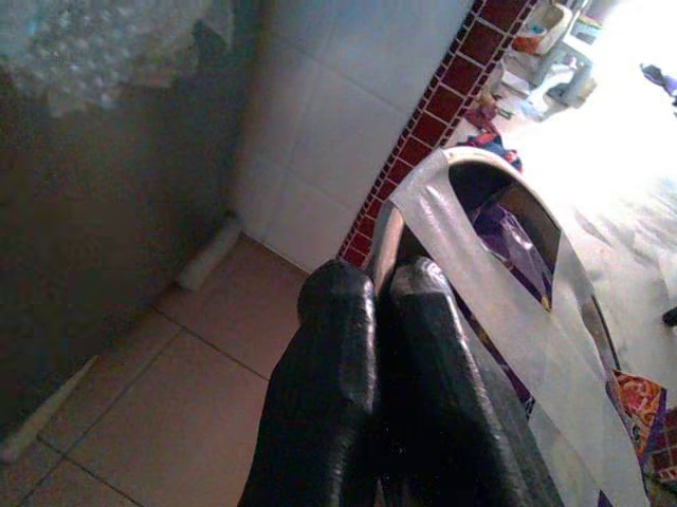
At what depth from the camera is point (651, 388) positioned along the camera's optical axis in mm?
158

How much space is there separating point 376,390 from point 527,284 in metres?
0.10

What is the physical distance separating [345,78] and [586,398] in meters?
0.61

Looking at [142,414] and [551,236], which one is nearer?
[551,236]

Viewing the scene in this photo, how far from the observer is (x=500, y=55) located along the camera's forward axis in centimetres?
55.1

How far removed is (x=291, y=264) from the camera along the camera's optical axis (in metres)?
0.96

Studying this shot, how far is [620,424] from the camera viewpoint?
0.454 ft

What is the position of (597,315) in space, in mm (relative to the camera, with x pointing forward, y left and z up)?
(172, -104, -26)

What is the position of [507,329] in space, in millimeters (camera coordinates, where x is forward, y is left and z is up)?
(117, -46, -22)

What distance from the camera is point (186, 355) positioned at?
79.8 cm

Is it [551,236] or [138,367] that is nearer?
[551,236]

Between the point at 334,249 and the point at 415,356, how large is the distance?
0.82 m

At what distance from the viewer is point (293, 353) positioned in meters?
0.07

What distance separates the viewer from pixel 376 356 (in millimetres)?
65

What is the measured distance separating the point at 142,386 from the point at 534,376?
0.76m

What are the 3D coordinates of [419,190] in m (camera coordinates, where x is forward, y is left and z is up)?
(0.112, -0.021, 0.015)

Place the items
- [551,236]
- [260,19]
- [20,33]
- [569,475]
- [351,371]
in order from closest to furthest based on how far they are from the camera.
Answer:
[351,371]
[569,475]
[551,236]
[20,33]
[260,19]

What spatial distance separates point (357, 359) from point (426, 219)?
0.06 m

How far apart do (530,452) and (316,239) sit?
840 mm

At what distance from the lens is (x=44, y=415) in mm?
658

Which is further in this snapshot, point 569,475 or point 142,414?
point 142,414

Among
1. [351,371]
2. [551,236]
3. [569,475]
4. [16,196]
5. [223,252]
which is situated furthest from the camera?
[223,252]

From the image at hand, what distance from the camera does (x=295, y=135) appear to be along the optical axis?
75.8 centimetres
